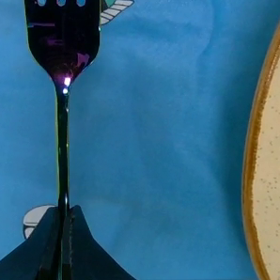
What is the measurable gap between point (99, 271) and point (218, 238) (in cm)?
9.5

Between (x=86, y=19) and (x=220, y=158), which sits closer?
(x=86, y=19)

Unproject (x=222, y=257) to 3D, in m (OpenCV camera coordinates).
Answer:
(0.035, 0.051, 0.166)

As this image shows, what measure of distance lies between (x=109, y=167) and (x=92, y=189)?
0.045 feet

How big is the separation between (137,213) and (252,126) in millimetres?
65

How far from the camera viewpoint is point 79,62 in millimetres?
121

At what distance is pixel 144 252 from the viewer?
0.566 ft

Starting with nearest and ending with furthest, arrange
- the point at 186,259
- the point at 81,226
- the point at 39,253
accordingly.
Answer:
the point at 39,253 < the point at 81,226 < the point at 186,259

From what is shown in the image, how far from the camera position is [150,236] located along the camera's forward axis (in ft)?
0.56

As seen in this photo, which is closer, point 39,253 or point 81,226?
point 39,253

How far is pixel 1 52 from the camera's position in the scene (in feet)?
0.55

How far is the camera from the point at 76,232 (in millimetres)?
109

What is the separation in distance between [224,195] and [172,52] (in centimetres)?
6.2

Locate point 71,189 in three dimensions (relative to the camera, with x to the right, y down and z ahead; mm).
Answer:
(-33, 24, 174)

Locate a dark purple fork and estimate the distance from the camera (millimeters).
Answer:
(59,41), 118 millimeters

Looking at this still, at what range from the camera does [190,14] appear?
15.1 cm

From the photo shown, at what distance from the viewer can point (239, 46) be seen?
0.15 m

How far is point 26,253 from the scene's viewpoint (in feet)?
0.30
